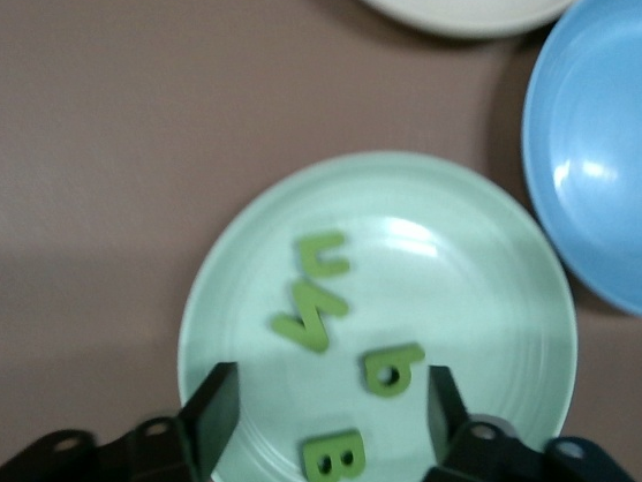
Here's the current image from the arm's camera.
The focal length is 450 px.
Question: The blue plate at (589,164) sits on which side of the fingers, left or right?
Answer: right

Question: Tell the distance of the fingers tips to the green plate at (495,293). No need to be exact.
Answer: approx. 4in

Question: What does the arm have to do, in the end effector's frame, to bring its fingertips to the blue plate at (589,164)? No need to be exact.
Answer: right: 5in, up: 4in, forward: 4in

